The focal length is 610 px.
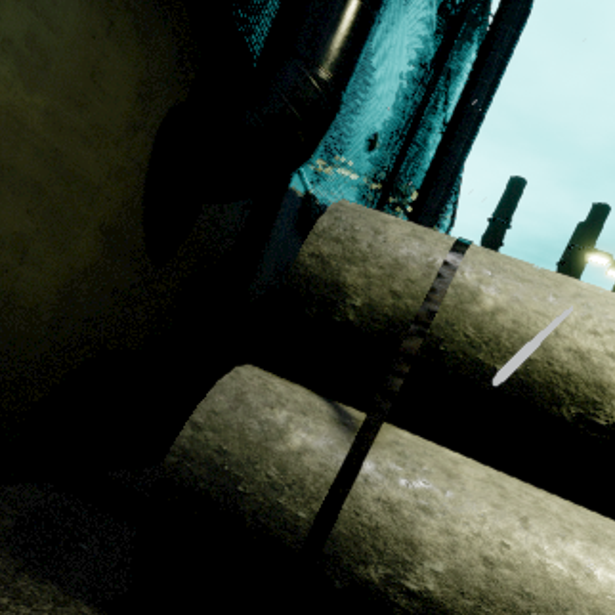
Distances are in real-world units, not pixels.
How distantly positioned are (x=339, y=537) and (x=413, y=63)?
14352 millimetres

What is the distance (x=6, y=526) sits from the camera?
456cm

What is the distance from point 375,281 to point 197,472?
2109mm

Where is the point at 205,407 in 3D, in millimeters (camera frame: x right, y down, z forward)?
(-729, 725, 4232)

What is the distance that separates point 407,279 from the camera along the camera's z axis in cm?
503

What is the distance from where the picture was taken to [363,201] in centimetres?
1653

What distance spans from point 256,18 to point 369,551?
642 cm

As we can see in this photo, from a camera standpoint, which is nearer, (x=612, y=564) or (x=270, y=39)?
(x=612, y=564)

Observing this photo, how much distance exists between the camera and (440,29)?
59.0 ft

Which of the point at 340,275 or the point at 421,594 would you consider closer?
the point at 421,594

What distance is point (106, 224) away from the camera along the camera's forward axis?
20.3 ft

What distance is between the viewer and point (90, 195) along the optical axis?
19.1ft

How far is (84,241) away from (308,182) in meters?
5.56

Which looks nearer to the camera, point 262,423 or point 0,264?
point 262,423

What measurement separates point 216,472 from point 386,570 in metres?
1.26

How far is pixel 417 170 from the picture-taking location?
22420mm

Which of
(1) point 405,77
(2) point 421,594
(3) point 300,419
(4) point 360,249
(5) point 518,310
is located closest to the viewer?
(2) point 421,594

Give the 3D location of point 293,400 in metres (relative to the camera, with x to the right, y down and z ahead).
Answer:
(-0.11, 0.71, 4.51)

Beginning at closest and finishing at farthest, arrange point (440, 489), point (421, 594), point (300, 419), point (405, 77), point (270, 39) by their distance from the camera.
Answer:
point (421, 594) → point (440, 489) → point (300, 419) → point (270, 39) → point (405, 77)

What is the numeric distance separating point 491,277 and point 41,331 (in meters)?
4.07

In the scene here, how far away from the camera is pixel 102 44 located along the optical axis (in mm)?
5398

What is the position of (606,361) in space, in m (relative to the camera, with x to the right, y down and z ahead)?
(2.16, 0.44, 4.63)

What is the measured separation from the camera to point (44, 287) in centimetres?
559
